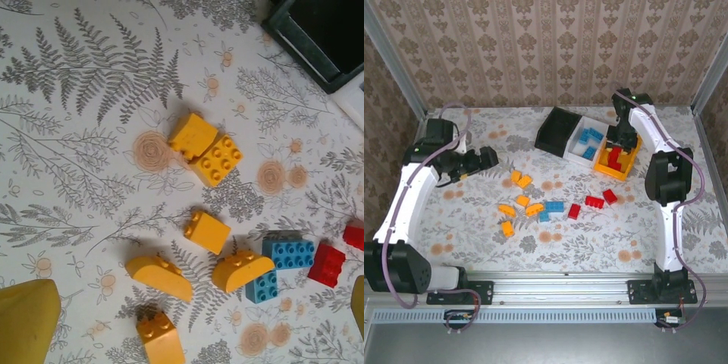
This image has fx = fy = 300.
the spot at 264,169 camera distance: 34 cm.
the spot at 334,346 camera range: 40 cm.
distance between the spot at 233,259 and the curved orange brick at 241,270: 2 cm.
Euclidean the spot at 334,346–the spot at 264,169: 28 cm.
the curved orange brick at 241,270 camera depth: 30 cm.
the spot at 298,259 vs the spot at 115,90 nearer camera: The spot at 115,90.
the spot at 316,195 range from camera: 38 cm.
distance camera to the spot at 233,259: 32 cm.
